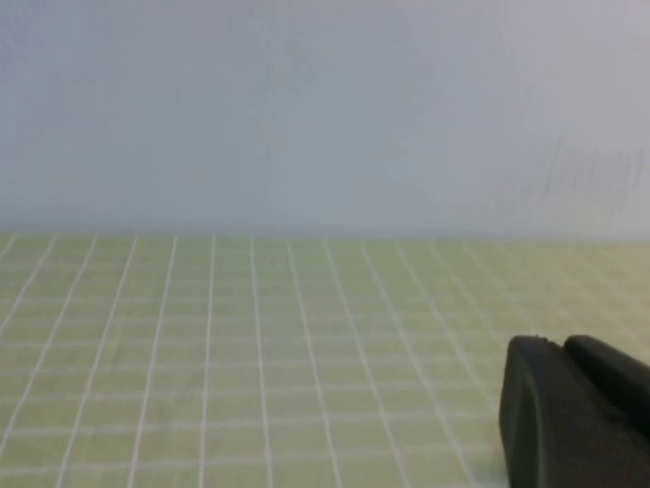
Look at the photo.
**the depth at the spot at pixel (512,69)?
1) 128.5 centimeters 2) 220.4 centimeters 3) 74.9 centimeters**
3) 74.9 centimeters

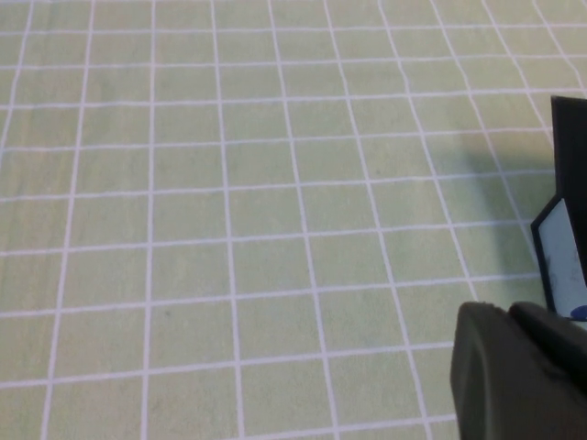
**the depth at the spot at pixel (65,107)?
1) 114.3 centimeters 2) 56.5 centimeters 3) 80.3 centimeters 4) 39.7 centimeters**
4) 39.7 centimeters

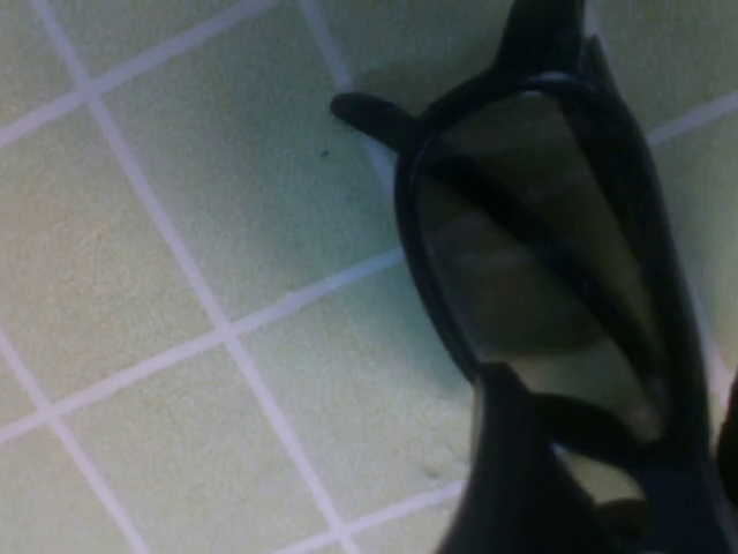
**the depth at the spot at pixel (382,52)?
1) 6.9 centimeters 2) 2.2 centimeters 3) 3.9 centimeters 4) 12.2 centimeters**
4) 12.2 centimeters

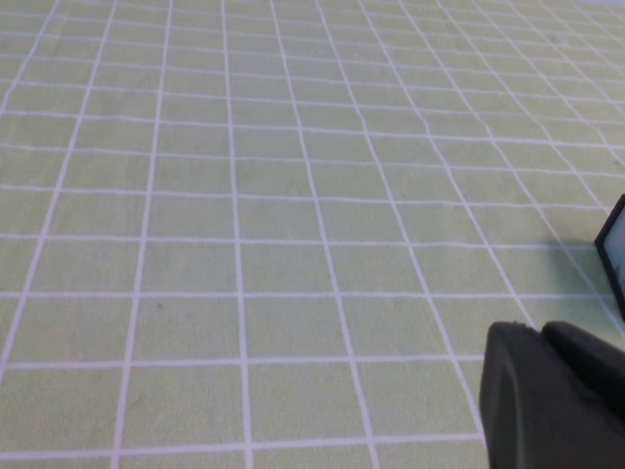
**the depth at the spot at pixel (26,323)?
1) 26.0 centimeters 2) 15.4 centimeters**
1) 26.0 centimeters

